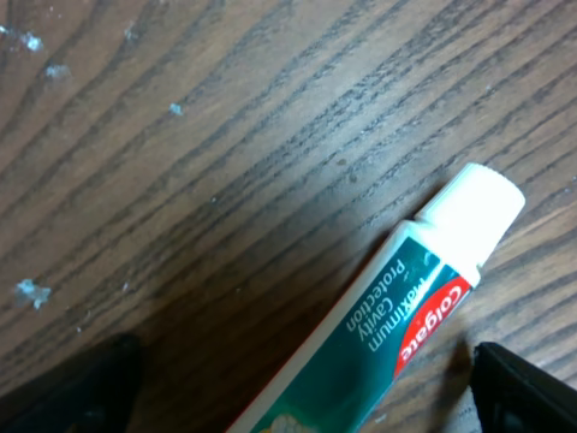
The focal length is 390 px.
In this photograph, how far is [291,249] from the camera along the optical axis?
10.1 centimetres

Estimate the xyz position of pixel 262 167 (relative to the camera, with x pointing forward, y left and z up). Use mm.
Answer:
(102, 7, 13)

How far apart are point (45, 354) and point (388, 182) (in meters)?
0.099

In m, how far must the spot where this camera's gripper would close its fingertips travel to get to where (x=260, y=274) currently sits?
0.022

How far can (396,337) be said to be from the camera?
0.256ft

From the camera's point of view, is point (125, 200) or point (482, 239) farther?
point (125, 200)

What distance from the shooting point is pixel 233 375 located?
100 mm

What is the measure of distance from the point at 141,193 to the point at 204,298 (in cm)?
3.2

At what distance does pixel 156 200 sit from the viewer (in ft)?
0.336

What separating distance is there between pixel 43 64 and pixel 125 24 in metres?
0.024

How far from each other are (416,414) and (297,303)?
4.2cm

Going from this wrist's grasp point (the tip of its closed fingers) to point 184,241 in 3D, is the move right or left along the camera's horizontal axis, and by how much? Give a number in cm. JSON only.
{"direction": "left", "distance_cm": 3.0}

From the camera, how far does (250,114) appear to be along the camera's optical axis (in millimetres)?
103

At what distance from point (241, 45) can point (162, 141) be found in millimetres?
33

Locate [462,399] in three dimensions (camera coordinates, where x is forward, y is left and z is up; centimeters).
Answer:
(9.9, -4.5, -4.8)

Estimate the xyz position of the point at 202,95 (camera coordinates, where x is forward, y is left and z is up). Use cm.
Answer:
(10.3, 2.2, 3.2)

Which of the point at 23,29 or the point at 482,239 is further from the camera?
the point at 23,29

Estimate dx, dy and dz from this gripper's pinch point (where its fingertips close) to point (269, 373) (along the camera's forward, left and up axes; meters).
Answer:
(0.005, 0.008, -0.006)

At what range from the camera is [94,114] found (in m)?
0.104

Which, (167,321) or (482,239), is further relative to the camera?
(167,321)

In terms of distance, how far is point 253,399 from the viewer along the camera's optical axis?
100 mm

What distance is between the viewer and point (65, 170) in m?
0.103

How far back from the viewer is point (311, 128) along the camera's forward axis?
102mm

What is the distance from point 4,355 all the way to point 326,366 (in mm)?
84
